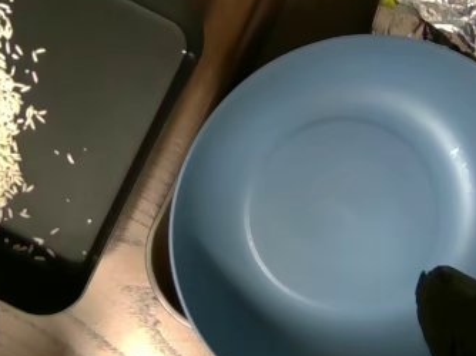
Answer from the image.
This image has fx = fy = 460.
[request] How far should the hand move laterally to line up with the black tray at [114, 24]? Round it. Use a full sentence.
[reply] The TCP must translate sideways to align with the black tray, by 5 cm left.
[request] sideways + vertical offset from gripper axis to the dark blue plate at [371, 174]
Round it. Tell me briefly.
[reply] It's 10 cm right and 7 cm down.
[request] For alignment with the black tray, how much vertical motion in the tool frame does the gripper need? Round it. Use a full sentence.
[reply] In the wrist camera image, the vertical offset of the black tray from the gripper's pointing line is 1 cm up.
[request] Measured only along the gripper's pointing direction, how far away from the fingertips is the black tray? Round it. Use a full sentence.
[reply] The remaining forward travel before the fingers are even with the black tray is 20 cm.
